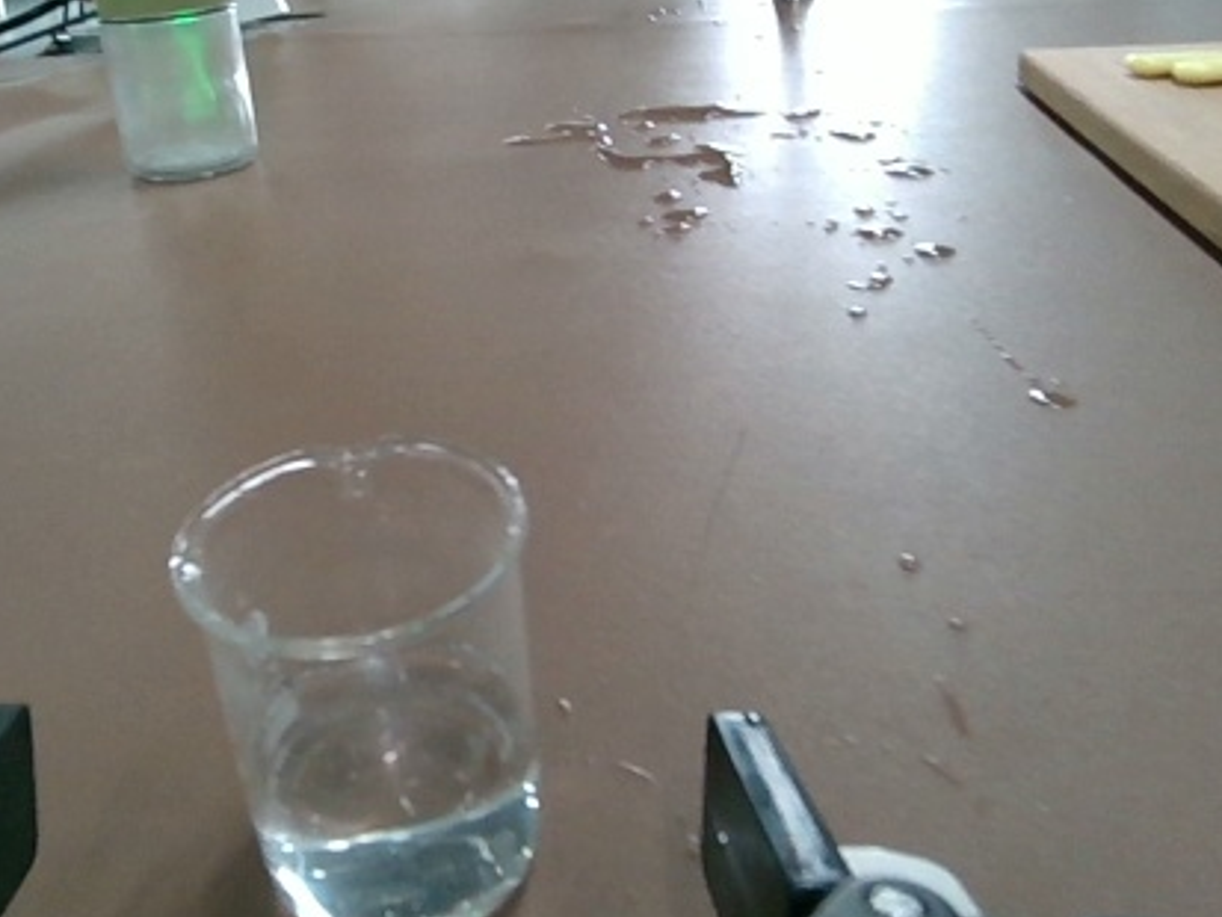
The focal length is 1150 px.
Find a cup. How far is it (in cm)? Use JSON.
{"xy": [344, 578], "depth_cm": 18.3}
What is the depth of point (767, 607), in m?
0.229
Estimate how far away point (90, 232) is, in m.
0.525
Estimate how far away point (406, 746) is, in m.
0.154
